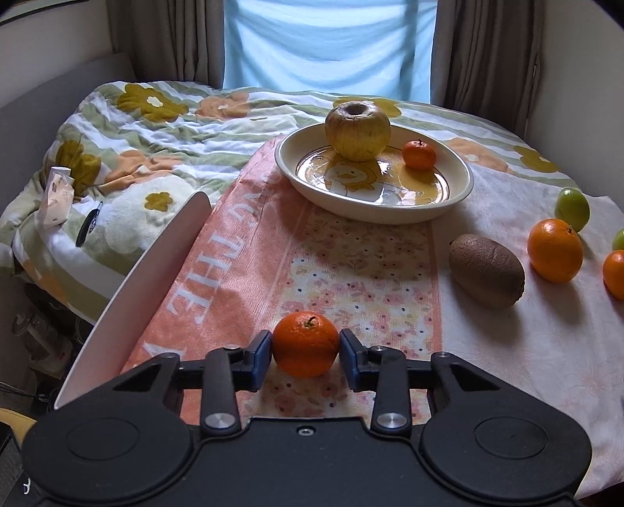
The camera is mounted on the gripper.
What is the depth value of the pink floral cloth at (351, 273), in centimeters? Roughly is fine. I'd estimate 21 cm.
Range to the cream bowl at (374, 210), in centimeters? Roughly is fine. Depth: 21 cm.
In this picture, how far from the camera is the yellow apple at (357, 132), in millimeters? 267 mm from the camera.
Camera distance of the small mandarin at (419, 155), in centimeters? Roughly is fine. 28 cm or so.
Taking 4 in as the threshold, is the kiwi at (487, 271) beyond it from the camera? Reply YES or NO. YES
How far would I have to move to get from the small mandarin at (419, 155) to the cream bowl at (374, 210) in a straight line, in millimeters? Somewhere around 134 mm.
